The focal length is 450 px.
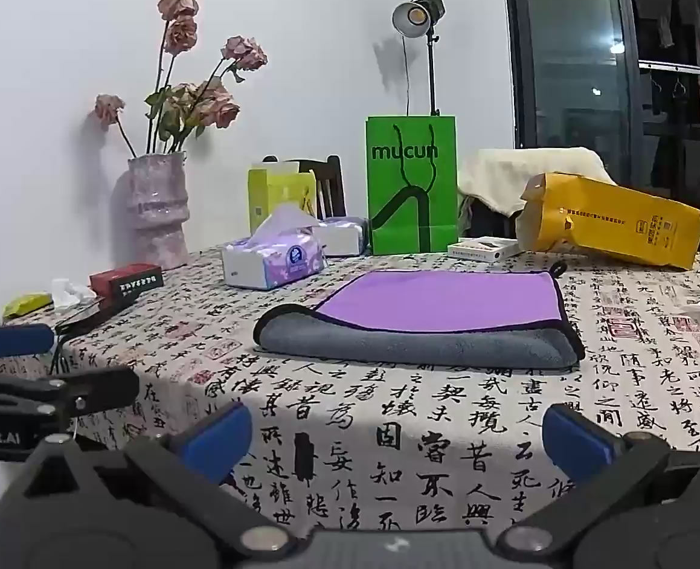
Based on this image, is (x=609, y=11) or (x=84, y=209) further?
(x=609, y=11)

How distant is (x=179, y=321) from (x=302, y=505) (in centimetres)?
30.1

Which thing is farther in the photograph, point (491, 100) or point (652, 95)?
point (652, 95)

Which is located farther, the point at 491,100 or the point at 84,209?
the point at 491,100

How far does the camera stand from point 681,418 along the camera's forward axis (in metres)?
0.23

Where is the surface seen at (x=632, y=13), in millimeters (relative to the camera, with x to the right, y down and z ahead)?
(1412, -1449, 1676)

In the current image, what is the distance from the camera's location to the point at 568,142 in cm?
208.9

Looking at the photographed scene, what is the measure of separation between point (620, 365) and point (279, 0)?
1486mm

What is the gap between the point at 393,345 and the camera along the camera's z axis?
383 mm

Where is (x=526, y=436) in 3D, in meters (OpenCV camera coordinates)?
(0.108, 0.094, 0.251)

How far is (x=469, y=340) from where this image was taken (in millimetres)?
364

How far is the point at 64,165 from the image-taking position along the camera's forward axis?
74.3 centimetres

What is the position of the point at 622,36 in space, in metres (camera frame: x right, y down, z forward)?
(1.366, -1.318, 1.746)

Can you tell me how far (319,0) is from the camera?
148.5 cm

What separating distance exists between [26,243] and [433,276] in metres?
0.74

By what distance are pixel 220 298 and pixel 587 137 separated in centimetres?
215.1

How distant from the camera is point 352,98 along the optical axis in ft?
5.93

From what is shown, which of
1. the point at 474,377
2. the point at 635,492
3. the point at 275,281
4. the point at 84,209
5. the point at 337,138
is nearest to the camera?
the point at 635,492

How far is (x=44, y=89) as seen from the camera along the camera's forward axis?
2.182 ft

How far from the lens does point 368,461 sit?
0.966ft

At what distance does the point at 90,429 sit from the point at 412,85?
2094 mm

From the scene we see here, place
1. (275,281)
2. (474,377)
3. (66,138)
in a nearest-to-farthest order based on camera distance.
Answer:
(474,377), (275,281), (66,138)

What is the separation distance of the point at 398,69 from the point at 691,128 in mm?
2304
